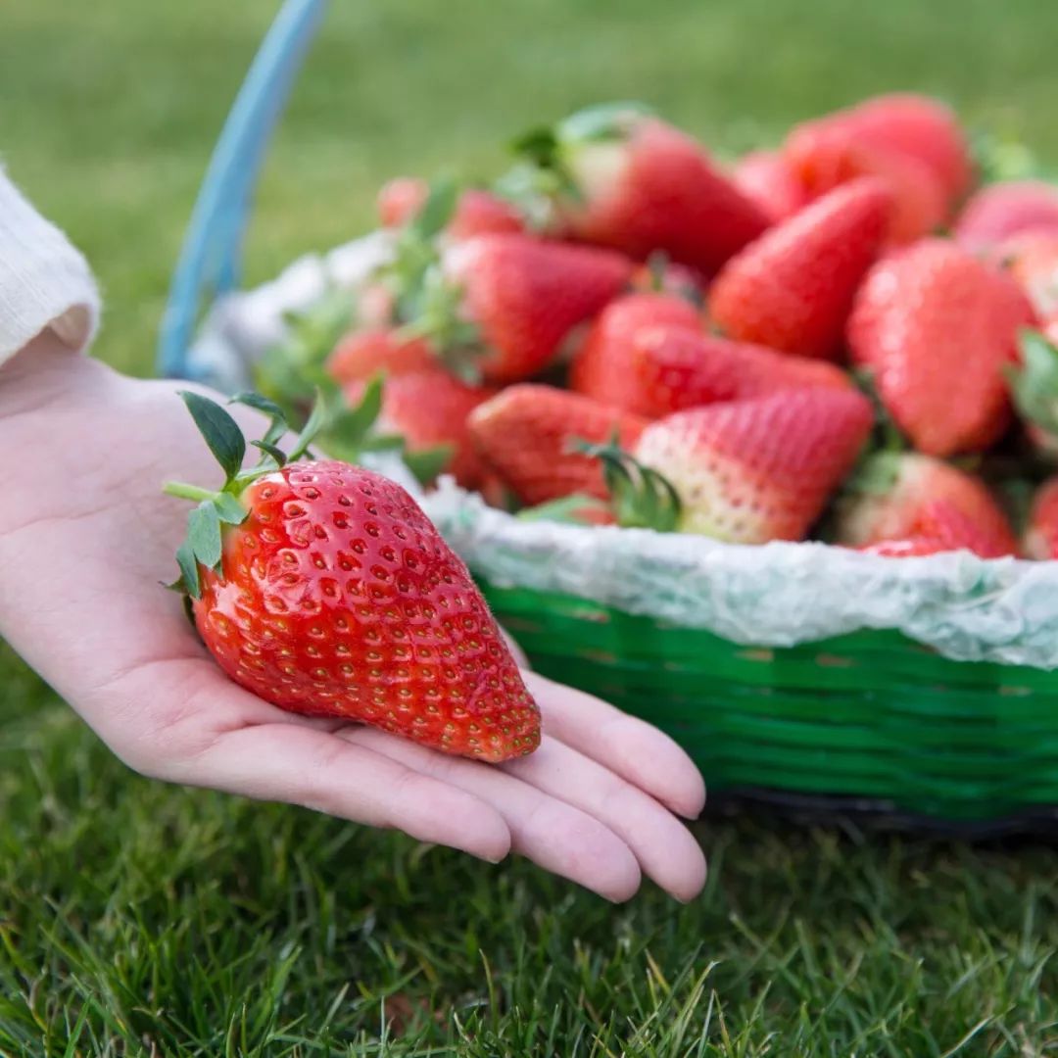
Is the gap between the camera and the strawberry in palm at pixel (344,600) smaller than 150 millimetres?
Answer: no
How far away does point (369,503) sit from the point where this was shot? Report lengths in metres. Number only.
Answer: 0.354
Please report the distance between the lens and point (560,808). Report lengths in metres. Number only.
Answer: 0.357
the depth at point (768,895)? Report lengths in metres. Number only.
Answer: 0.425
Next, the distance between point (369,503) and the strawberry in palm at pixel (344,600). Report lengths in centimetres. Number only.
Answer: 1.8
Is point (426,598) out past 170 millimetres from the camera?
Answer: yes
